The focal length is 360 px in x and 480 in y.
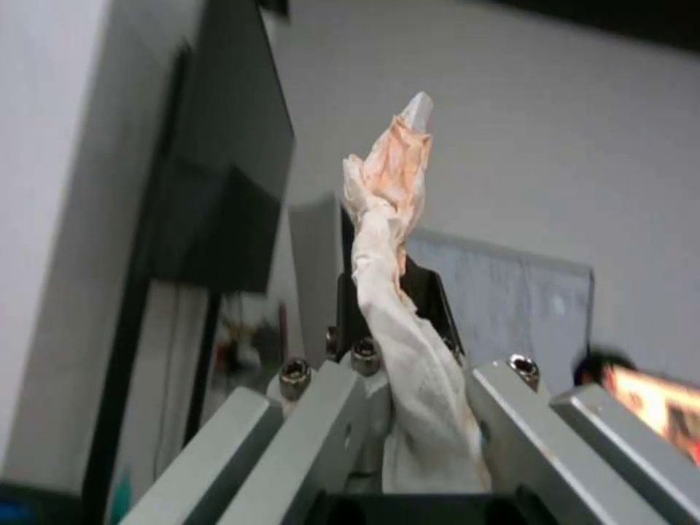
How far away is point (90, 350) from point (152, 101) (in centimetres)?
46.3

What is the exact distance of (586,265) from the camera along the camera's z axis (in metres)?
2.627

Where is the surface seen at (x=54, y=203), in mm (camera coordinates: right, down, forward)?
(-571, -83, 683)

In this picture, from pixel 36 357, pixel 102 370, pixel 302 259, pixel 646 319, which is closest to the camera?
pixel 36 357

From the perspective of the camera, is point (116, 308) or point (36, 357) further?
point (116, 308)

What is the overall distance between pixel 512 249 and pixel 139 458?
2.490 metres

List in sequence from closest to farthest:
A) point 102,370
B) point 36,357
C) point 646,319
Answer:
point 36,357, point 102,370, point 646,319

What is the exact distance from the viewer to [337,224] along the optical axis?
151.9 cm

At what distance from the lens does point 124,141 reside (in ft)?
2.634

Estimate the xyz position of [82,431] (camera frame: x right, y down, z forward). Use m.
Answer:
(-0.625, 0.299, 0.826)

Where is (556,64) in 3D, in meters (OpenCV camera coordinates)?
(1.576, -1.125, 2.694)

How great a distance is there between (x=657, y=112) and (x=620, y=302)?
1118 mm

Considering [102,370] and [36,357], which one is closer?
[36,357]

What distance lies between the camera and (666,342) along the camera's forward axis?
2.572m

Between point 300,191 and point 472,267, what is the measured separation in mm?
1376

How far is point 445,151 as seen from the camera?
272.6cm

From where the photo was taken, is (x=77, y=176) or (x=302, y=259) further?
(x=302, y=259)

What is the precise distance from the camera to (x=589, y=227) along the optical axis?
2630 millimetres

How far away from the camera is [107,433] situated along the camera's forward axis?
2.565 feet

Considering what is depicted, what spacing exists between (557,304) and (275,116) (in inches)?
93.09

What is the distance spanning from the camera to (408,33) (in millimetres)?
2793

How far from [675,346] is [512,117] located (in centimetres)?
172.8

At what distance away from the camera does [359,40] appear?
2.851 m
